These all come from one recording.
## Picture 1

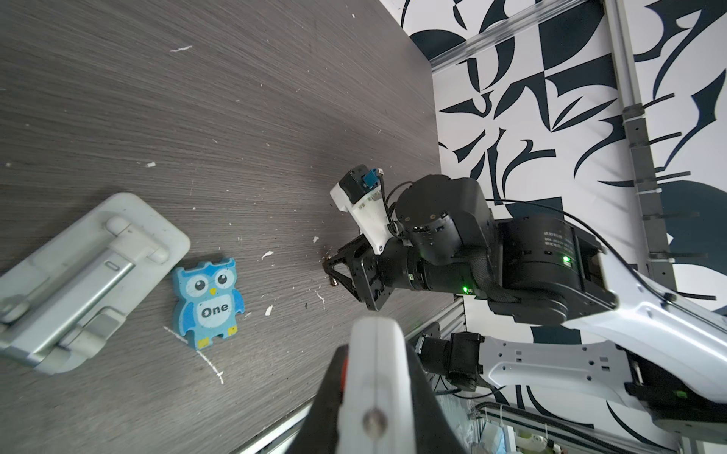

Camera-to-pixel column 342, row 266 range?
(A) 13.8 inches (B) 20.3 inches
A
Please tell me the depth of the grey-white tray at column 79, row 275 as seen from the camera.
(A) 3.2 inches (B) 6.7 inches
B
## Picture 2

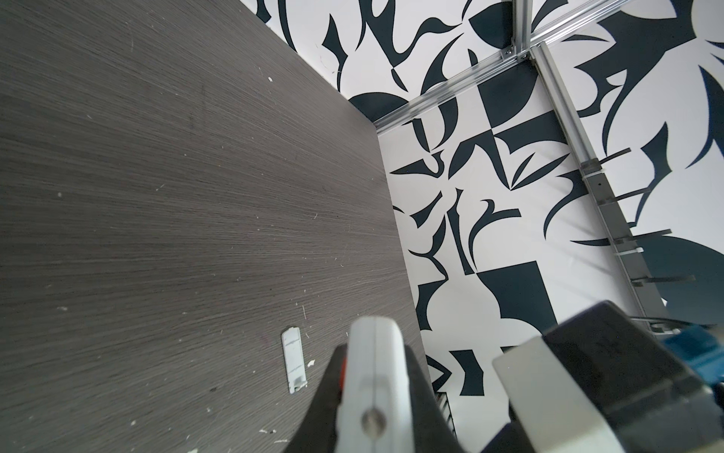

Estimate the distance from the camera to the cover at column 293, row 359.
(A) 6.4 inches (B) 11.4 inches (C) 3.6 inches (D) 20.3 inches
B
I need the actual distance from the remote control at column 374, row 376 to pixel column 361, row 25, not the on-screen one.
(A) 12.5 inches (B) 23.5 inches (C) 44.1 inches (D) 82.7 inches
B
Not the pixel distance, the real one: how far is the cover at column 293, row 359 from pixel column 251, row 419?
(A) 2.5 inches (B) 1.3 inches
A
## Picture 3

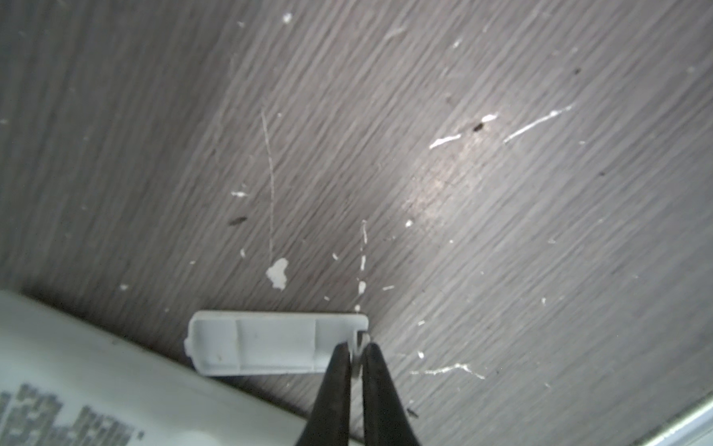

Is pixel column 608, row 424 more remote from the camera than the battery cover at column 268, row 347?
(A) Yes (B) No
A
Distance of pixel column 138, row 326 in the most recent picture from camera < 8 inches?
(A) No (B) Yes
B
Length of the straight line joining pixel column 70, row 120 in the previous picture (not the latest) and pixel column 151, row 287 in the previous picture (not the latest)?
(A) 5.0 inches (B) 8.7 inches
A
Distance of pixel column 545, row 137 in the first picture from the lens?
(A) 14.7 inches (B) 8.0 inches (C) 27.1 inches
C
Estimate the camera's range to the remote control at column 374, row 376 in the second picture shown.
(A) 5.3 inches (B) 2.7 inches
B
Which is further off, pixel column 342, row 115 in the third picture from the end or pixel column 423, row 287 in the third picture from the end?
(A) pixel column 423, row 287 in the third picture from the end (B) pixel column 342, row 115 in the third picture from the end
B
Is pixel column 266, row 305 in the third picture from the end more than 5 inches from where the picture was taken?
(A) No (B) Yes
B
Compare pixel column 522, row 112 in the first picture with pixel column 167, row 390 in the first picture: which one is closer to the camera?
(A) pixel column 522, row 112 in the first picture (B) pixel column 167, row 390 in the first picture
B
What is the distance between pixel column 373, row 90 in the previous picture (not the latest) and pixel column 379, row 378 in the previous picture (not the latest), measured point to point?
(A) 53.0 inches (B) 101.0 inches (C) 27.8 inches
C
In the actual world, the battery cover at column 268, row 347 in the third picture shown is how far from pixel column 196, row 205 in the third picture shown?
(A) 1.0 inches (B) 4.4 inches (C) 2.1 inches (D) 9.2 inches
C
